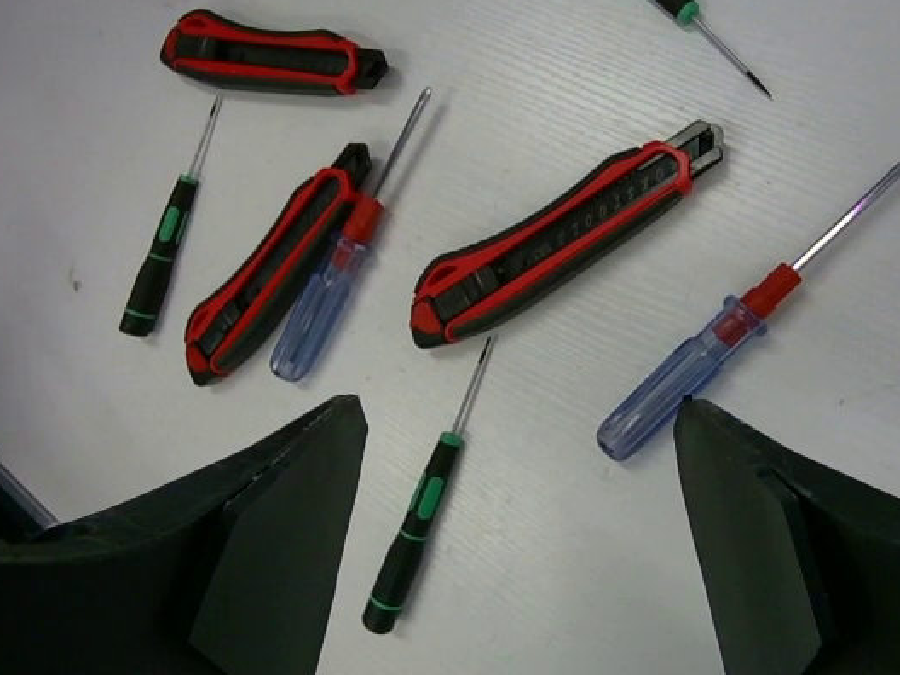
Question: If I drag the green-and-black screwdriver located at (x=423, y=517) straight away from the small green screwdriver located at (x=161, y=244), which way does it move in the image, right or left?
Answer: right

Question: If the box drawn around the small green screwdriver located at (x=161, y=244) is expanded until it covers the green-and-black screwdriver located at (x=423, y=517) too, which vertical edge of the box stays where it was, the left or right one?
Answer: left

